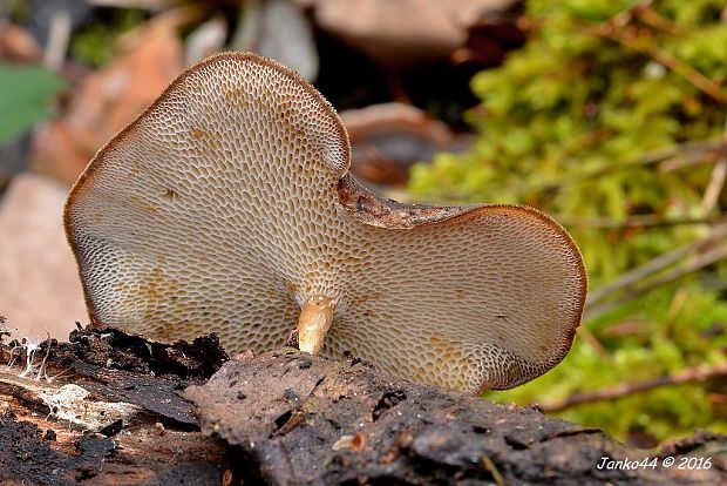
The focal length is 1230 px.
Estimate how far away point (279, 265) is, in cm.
12.8
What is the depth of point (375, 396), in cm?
10.8
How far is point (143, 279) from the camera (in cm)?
13.4
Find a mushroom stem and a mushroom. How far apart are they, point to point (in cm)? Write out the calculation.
Mushroom stem: pixel (314, 323), depth: about 12.5 cm
Mushroom: pixel (307, 243), depth: about 12.4 cm
Gap in the image plane: about 0.8 cm
Depth gap = 12.5 - 12.4 = 0.1 cm
Distance = sqrt(gap in the image plane^2 + depth gap^2) = sqrt(0.8^2 + 0.1^2) = 0.8 cm
